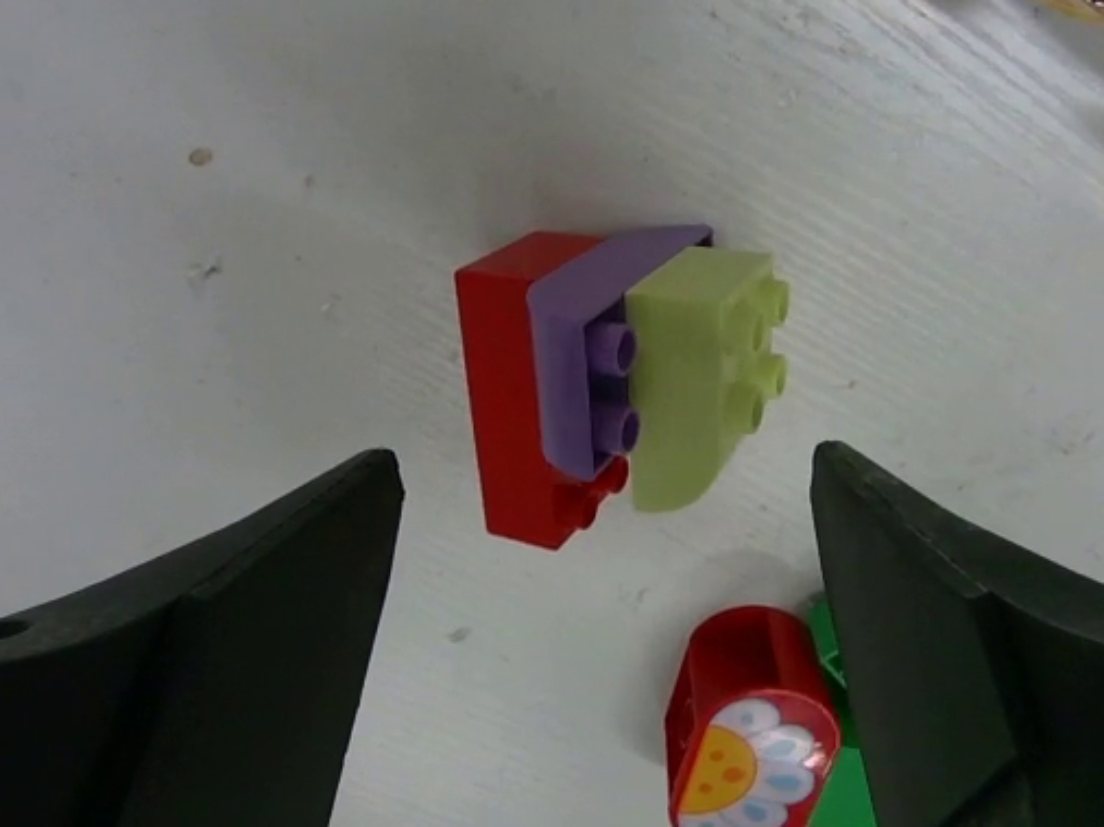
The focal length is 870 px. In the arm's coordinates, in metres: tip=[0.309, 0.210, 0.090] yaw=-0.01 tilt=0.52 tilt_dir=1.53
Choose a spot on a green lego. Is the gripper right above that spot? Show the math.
Green lego: at (705, 378)
Going straight down, the gripper lands at: (605, 441)
Offset right in the image ≈ 0.018 m
Offset up in the image ≈ 0.011 m
Image right, in the arm's axes = (cos(yaw), sin(yaw)) = (cos(-0.01), sin(-0.01)) = (1.000, -0.010)
Image up, in the arm's axes = (-sin(yaw), cos(yaw)) = (0.010, 1.000)
Move = offset right × image right + offset up × image up = 0.018 × (1.000, -0.010) + 0.011 × (0.010, 1.000) = (0.018, 0.011) m
Goal = tip + move = (0.309, 0.210) + (0.018, 0.011) = (0.327, 0.221) m
Distance to move = √(0.018² + 0.011²) = 0.021 m
Lined up (within 0.02 m)? 0.021 ≥ 0.02, so no
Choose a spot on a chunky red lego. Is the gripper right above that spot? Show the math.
Chunky red lego: at (749, 718)
Going straight down, the gripper lands at: (605, 441)
Offset right in the image ≈ 0.033 m
Offset up in the image ≈ -0.094 m
Image right, in the arm's axes = (cos(yaw), sin(yaw)) = (cos(-0.01), sin(-0.01)) = (1.000, -0.010)
Image up, in the arm's axes = (-sin(yaw), cos(yaw)) = (0.010, 1.000)
Move = offset right × image right + offset up × image up = 0.033 × (1.000, -0.010) + (-0.094) × (0.010, 1.000) = (0.032, -0.094) m
Goal = tip + move = (0.309, 0.210) + (0.032, -0.094) = (0.341, 0.116) m
Distance to move = √(0.032² + (-0.094)²) = 0.099 m
Lined up (within 0.02 m)? 0.099 ≥ 0.02, so no
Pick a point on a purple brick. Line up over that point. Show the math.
Purple brick: at (583, 341)
Going straight down, the gripper lands at: (605, 441)
Offset right in the image ≈ -0.004 m
Offset up in the image ≈ 0.020 m
Image right, in the arm's axes = (cos(yaw), sin(yaw)) = (cos(-0.01), sin(-0.01)) = (1.000, -0.010)
Image up, in the arm's axes = (-sin(yaw), cos(yaw)) = (0.010, 1.000)
Move = offset right × image right + offset up × image up = -0.004 × (1.000, -0.010) + 0.020 × (0.010, 1.000) = (-0.004, 0.020) m
Goal = tip + move = (0.309, 0.210) + (-0.004, 0.020) = (0.305, 0.230) m
Distance to move = √((-0.004)² + 0.020²) = 0.02040 m
Lined up already (within 0.02 m)? 0.02040 ≥ 0.02, so no
